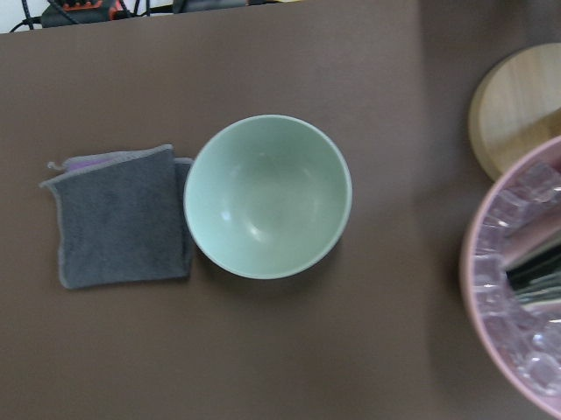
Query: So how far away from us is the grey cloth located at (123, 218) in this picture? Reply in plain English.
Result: 0.383 m.
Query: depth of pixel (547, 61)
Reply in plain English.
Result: It's 0.368 m away.
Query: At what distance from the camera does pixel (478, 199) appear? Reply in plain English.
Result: About 0.361 m.
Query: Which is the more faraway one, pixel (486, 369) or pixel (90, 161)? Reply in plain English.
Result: Pixel (90, 161) is the more distant one.
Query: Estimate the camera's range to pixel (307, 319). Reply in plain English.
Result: I'd say 0.360 m.
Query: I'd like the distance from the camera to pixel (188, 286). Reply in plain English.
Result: It's about 0.375 m away.
